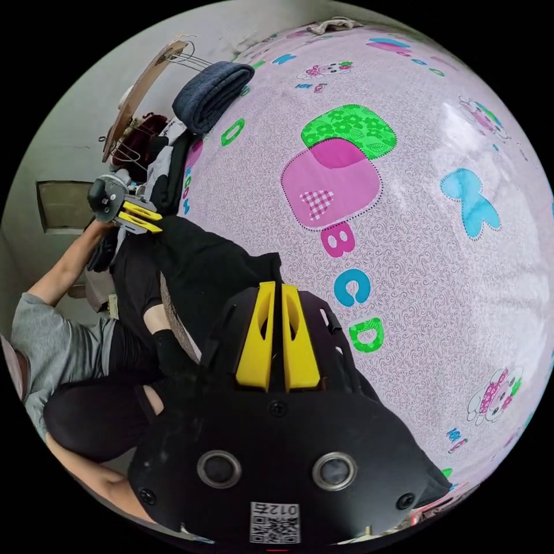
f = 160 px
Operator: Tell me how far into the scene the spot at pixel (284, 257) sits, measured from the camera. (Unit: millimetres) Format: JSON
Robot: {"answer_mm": 699}
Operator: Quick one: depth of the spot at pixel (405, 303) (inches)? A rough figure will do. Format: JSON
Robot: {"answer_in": 18}
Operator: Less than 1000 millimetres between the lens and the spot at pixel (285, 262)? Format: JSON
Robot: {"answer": true}
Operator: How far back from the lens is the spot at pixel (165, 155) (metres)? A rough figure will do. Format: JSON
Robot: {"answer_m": 1.10}
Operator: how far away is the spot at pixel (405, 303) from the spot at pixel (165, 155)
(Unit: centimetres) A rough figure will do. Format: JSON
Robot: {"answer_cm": 219}
